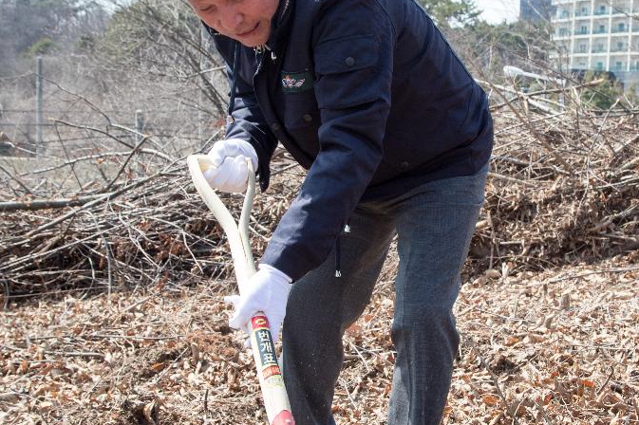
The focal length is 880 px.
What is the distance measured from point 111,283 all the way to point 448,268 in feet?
13.5

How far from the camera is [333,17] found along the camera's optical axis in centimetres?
212

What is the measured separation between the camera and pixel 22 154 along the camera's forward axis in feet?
30.6

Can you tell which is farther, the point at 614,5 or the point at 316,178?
the point at 614,5

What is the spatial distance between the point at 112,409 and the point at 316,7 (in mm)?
2139

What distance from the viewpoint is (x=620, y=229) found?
581 centimetres

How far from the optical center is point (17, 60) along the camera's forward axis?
24.6m

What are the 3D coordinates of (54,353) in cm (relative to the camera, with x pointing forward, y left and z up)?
(462, 135, -72)

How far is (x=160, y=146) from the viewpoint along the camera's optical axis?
7.82 meters

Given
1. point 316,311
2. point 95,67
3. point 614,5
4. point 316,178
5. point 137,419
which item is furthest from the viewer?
point 95,67

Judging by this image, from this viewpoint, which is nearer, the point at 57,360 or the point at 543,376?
the point at 543,376

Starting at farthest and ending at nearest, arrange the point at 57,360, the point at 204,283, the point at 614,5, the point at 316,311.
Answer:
the point at 614,5 → the point at 204,283 → the point at 57,360 → the point at 316,311

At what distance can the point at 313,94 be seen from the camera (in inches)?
89.4

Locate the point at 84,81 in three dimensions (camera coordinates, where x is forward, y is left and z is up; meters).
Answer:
(17.37, 4.50, 2.53)

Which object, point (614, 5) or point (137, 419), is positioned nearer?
point (137, 419)

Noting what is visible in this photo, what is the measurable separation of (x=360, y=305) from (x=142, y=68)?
12277 millimetres

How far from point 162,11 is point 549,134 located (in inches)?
339

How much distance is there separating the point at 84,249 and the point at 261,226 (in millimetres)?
1252

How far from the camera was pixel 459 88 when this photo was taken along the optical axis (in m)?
2.43

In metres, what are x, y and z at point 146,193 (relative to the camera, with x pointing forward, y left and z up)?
(6.55, 1.25, 0.14)

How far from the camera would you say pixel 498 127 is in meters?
6.84

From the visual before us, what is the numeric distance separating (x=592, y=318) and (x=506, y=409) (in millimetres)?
1580

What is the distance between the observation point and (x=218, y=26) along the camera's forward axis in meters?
2.24
